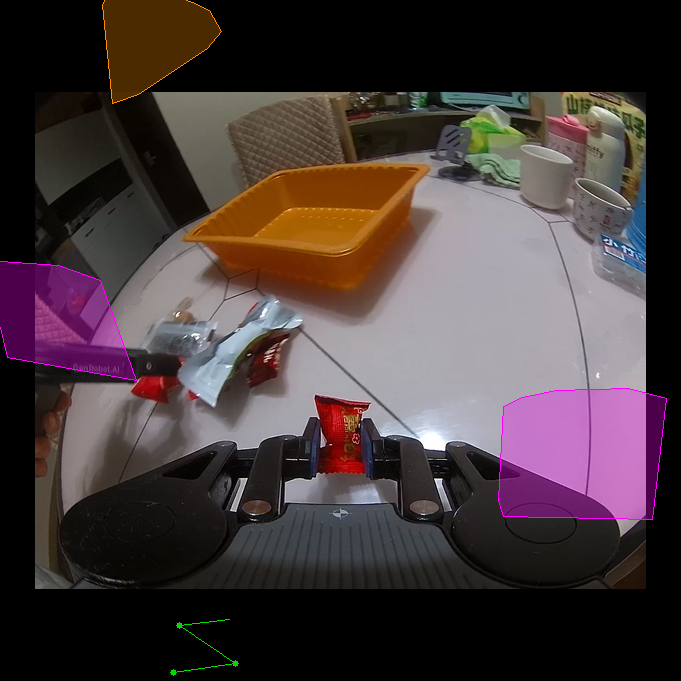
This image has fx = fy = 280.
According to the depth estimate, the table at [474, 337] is 8.3 inches from the camera.
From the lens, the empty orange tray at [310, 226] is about 14.9 inches away.
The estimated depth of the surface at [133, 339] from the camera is 13.3 inches.
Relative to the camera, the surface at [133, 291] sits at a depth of 17.5 inches.
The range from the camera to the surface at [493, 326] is 8.4 inches.
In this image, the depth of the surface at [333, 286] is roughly 11.1 inches.
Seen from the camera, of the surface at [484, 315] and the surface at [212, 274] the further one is the surface at [212, 274].
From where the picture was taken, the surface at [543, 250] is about 9.9 inches away.
